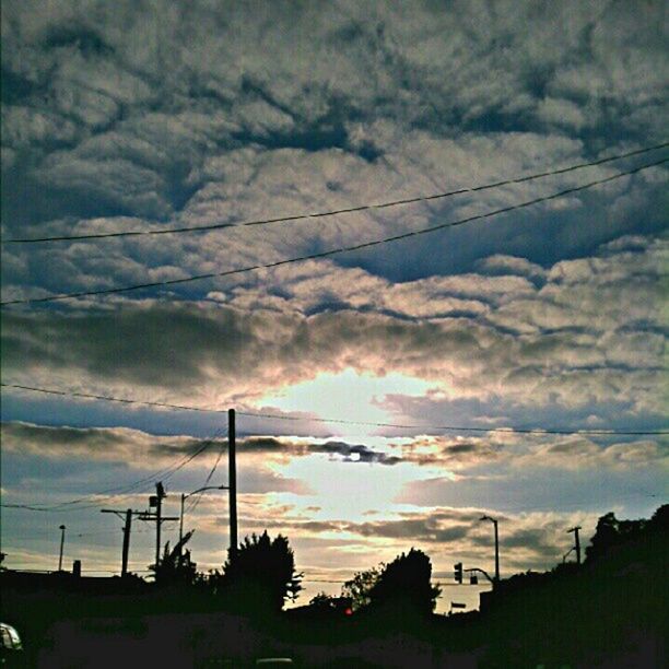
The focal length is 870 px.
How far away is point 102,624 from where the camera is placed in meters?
47.0

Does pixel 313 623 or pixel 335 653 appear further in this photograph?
pixel 313 623

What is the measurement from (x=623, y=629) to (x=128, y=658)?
2127 cm

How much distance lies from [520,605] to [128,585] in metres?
26.9

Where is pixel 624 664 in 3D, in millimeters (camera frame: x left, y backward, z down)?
(-10398, -31297, 11808)

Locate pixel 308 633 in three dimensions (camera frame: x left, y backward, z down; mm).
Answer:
(1950, -66312, 22695)

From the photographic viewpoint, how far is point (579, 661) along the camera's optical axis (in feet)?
114

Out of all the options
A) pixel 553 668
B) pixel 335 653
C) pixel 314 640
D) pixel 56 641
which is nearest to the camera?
pixel 553 668

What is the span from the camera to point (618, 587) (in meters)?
34.5

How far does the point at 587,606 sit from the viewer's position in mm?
37188

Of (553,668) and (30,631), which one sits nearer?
(553,668)

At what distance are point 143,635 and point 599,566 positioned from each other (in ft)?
74.9

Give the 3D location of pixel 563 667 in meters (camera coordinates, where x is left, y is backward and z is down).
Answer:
(-8.64, -32.97, 12.56)

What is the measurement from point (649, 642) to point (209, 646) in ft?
66.0

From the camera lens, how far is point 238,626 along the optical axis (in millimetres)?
43156

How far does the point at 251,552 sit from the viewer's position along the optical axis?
2267 inches

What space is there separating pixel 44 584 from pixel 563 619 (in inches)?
1355

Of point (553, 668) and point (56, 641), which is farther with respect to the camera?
point (56, 641)

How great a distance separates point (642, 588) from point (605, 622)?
254cm

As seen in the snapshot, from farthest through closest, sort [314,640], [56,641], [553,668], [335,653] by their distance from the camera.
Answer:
1. [314,640]
2. [335,653]
3. [56,641]
4. [553,668]

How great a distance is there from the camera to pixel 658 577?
3203cm

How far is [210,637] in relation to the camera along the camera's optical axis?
41.9 m

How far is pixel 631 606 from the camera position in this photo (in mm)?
32906
